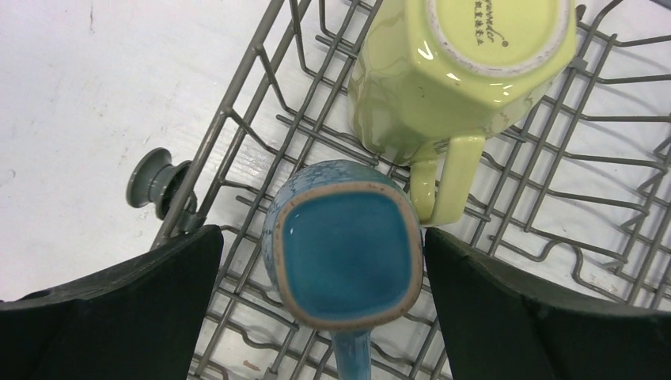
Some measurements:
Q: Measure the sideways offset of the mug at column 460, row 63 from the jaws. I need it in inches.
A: My estimate is 1.8 inches to the right.
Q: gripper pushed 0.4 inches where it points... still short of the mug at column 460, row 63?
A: Yes
